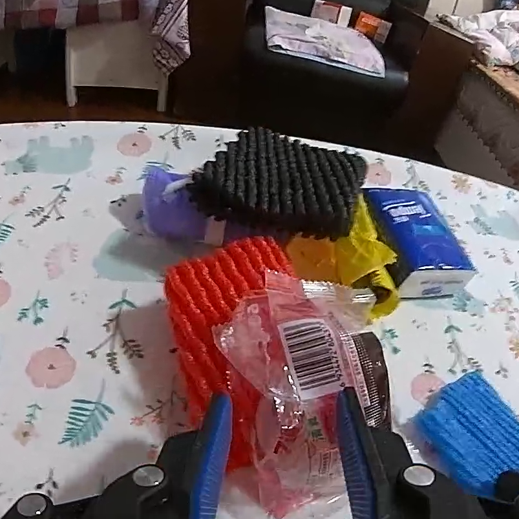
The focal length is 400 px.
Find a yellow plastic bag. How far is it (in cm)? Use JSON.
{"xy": [355, 260], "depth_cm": 19.1}
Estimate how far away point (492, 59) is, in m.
1.000
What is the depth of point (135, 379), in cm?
16.0
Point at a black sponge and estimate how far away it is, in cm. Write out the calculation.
Location: (269, 181)
Edge pixels: (205, 163), (353, 205)
Apparent size = √((353 − 205)² + (205 − 163)²) = 154 px
True size ≈ 7.6 cm
Distance = focal length × true size ÷ apparent size = 400 × 7.6 ÷ 154 = 19.7 cm
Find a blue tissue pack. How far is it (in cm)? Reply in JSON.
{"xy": [430, 265], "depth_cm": 20.9}
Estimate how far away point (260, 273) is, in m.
0.157
